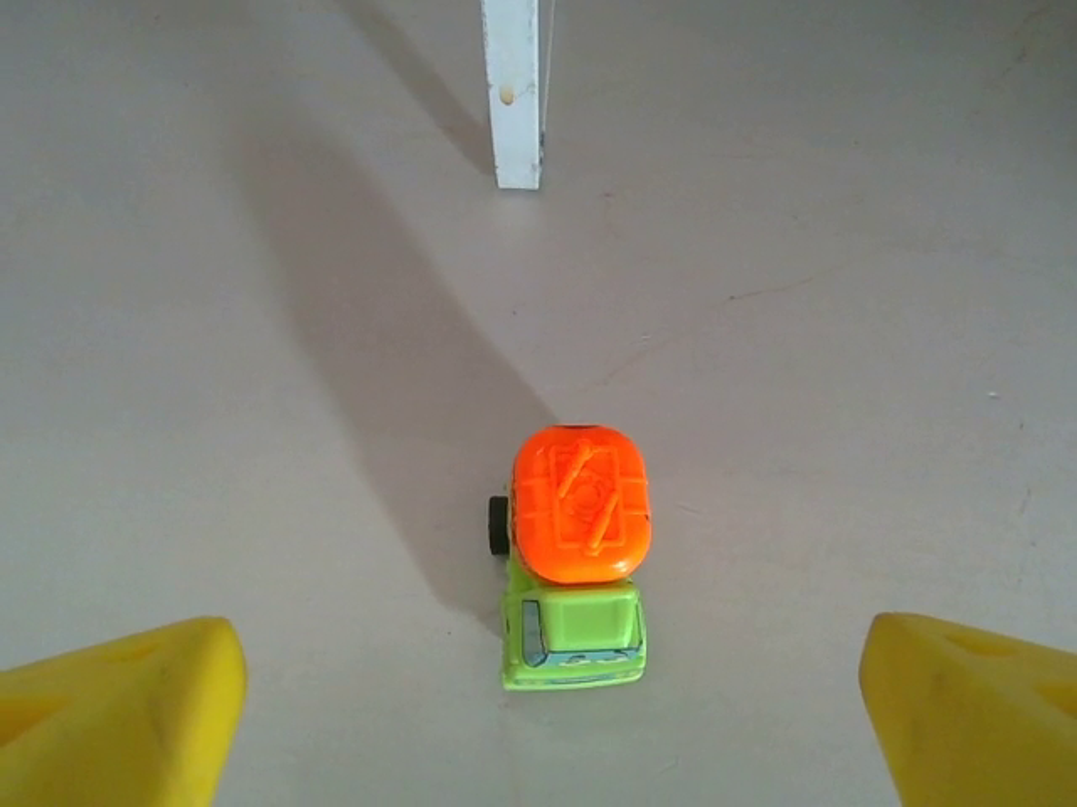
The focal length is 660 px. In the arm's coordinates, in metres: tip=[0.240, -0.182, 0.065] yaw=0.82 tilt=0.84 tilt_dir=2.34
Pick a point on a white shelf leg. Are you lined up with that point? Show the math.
White shelf leg: pixel (514, 93)
Where the gripper would land if it went straight down: (542, 653)
Offset right in the image ≈ -0.006 m
Offset up in the image ≈ 0.121 m
Image right, in the arm's axes = (cos(yaw), sin(yaw)) = (cos(0.82), sin(0.82)) = (0.682, 0.731)
Image up, in the arm's axes = (-sin(yaw), cos(yaw)) = (-0.731, 0.682)
Move = offset right × image right + offset up × image up = -0.006 × (0.682, 0.731) + 0.121 × (-0.731, 0.682) = (-0.093, 0.078) m
Target = tip + move = (0.240, -0.182) + (-0.093, 0.078) = (0.147, -0.104) m
Length of the move = √((-0.093)² + 0.078²) = 0.121 m
Lined up (within 0.02 m)? 0.121 ≥ 0.02, so no
